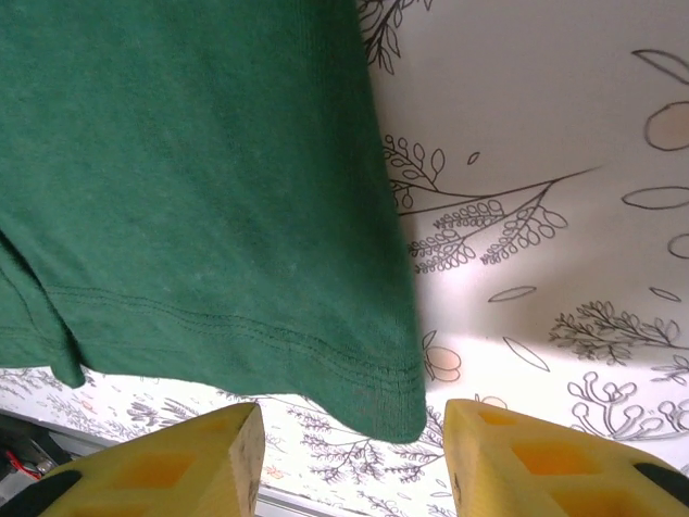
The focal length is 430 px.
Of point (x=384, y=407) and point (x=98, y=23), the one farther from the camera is point (x=384, y=407).
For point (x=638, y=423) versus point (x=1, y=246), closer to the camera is point (x=638, y=423).
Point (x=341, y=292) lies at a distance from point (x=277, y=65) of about 5.3 cm.
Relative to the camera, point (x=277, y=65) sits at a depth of 7.9 cm.
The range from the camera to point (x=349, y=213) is 9.2 cm.
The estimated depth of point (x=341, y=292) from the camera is 10.5 cm.
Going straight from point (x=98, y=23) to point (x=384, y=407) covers 11.5 cm.
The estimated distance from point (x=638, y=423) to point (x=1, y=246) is 21.6 cm.
